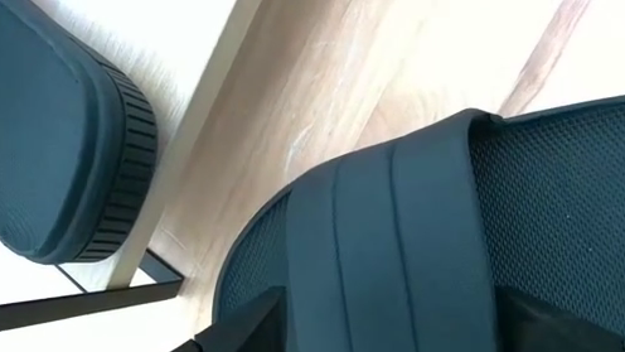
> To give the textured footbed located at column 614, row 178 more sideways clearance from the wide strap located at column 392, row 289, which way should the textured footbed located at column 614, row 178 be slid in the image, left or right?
right
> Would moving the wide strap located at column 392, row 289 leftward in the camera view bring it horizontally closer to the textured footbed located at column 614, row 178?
no
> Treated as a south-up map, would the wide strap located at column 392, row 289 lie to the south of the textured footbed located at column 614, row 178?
no
